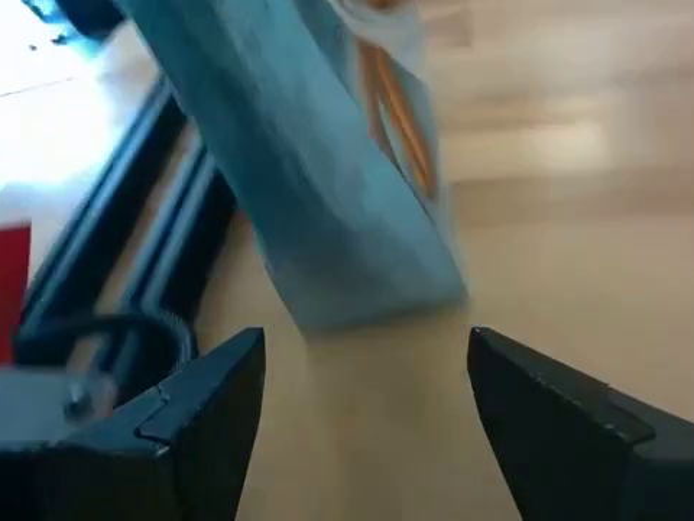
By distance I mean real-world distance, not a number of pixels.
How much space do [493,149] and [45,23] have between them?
439.0 cm

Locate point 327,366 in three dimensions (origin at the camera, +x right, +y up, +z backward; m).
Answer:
(-0.006, -0.035, -0.152)

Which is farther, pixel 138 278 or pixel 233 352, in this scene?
pixel 138 278

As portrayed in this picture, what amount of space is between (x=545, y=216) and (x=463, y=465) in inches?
3.41

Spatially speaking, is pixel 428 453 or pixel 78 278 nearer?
pixel 428 453

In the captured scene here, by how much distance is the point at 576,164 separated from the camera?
171 millimetres

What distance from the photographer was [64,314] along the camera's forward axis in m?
0.185

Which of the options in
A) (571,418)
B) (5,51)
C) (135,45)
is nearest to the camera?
(571,418)

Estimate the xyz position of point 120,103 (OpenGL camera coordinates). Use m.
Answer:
(-0.163, 0.113, -0.330)

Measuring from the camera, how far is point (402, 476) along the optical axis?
12.7cm

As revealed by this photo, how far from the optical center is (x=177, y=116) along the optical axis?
10.50 inches

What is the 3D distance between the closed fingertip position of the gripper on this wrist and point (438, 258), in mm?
43

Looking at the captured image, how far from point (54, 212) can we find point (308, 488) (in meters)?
0.233

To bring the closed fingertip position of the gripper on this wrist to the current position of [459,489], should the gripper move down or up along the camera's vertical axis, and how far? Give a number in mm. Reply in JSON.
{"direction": "down", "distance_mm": 39}

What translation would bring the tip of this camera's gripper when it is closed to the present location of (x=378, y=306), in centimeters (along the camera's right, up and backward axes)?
(0.5, 0.6, -4.2)

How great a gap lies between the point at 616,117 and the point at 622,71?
0.089 ft

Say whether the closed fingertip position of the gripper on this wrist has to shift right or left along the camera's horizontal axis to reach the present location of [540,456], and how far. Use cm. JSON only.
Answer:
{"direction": "right", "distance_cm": 2.7}

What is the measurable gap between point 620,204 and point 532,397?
10.4 cm

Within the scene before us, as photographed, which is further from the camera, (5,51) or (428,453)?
(5,51)

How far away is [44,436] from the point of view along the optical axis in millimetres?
127

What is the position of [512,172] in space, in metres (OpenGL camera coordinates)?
(0.061, 0.033, -0.177)

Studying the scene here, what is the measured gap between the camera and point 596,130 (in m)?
0.177

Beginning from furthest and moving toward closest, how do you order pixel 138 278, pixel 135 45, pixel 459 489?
pixel 135 45 → pixel 138 278 → pixel 459 489

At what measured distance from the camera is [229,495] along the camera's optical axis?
80 mm

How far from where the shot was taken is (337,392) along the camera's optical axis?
0.146 m

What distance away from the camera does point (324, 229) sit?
125 mm

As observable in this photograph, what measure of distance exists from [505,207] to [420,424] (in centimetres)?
8.2
